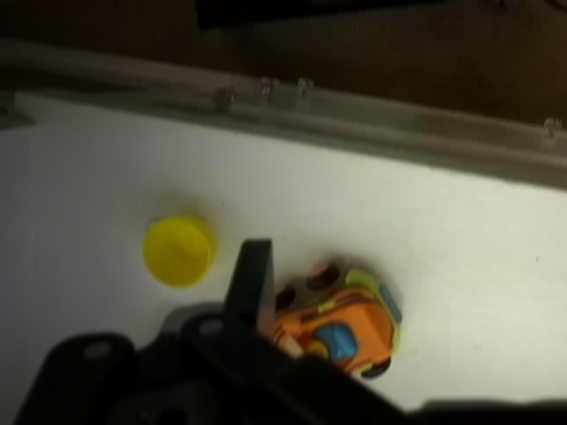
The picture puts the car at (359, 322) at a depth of 49 cm.
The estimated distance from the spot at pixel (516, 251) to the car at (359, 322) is 14 cm.
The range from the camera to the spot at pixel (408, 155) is 52 cm.
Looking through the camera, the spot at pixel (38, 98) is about 57 cm away.
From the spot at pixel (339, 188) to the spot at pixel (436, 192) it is 8 cm.
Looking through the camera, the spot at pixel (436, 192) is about 51 cm away.
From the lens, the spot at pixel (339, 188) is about 53 cm away.
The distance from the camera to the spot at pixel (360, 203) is 53 cm.
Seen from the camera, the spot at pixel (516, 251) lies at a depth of 51 cm.
